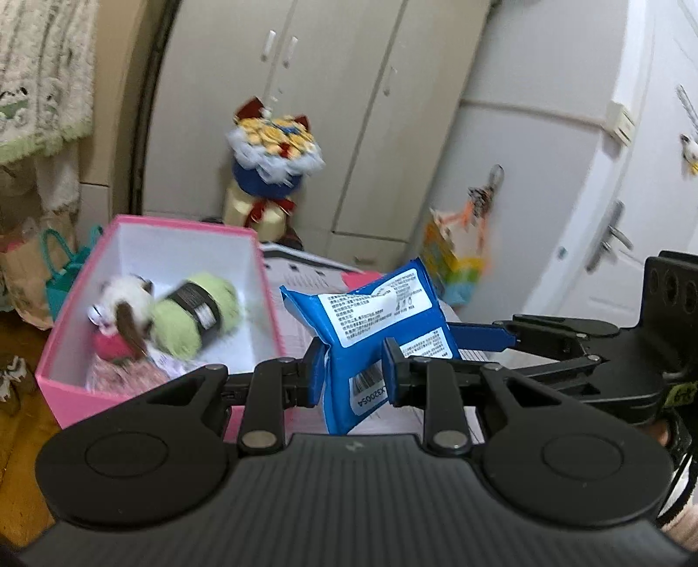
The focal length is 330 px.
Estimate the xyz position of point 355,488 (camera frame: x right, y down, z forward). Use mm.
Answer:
(1, 37, 46)

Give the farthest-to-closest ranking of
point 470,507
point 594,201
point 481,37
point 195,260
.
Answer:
point 481,37 → point 594,201 → point 195,260 → point 470,507

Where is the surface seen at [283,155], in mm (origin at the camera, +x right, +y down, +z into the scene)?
(-169, -282, 762)

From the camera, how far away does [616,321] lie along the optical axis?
3.068 feet

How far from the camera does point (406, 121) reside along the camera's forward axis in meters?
1.087

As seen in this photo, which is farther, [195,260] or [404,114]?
[404,114]

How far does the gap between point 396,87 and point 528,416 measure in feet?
3.811

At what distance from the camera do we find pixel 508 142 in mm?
902

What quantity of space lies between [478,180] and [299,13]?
812 mm

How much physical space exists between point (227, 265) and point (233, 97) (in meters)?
0.693

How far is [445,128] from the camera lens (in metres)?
1.148

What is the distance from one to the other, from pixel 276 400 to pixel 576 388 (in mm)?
127

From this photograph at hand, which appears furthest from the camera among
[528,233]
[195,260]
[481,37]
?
[481,37]

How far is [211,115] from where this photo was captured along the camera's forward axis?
2.822 feet

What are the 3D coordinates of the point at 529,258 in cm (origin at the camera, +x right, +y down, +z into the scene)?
(48.0, -3.0, 78.7)

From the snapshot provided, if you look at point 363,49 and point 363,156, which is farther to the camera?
point 363,156

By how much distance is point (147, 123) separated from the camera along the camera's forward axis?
32.66 inches

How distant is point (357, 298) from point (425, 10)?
1193 mm

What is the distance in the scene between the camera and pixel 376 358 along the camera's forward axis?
0.533ft

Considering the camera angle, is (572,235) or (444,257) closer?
(572,235)

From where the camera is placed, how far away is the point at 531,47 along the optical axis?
0.771 meters

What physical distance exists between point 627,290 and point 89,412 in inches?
54.60

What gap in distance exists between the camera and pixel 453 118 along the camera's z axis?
3.722 feet
